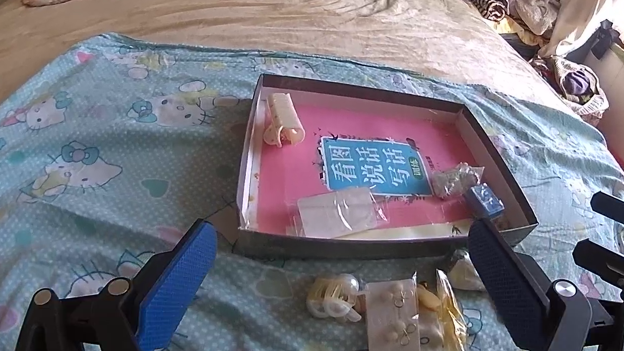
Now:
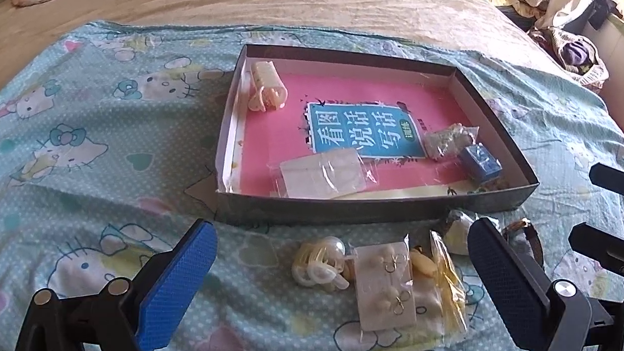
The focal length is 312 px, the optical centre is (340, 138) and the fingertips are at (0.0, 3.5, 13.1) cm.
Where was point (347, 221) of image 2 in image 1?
[359, 257]
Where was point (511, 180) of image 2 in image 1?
[511, 218]
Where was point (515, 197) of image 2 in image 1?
[515, 236]
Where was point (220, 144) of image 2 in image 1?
[240, 180]
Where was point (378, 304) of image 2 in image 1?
[387, 336]
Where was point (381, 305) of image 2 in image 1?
[389, 336]
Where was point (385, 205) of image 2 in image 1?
[395, 243]
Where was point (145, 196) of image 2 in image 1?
[163, 225]
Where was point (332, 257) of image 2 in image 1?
[347, 293]
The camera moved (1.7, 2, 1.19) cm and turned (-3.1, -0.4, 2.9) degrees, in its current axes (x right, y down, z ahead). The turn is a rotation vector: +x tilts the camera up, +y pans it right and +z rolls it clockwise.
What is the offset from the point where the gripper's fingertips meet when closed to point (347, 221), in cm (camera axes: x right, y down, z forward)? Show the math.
In image 1: (359, 257)
Lens distortion: too large to triangulate
Depth by eye ~ 24.2 cm
Right of the camera ~ 0.6 cm
Down from the camera ~ 6.6 cm
From the fingertips = (right, down, depth) - fingertips = (0.6, 6.6, 24.2) - (0.0, 3.5, 13.1) = (0.6, 3.1, 11.1) cm
Between the fingers? no
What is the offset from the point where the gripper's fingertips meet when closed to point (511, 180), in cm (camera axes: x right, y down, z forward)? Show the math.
In image 1: (511, 218)
Lens distortion: too large to triangulate
Depth by eye ~ 31.1 cm
Right of the camera ~ 19.3 cm
Down from the camera ~ 4.7 cm
From the fingertips = (right, down, depth) - fingertips = (19.3, 4.7, 31.1) - (0.0, 3.5, 13.1) = (19.3, 1.2, 18.0) cm
Between the fingers? no
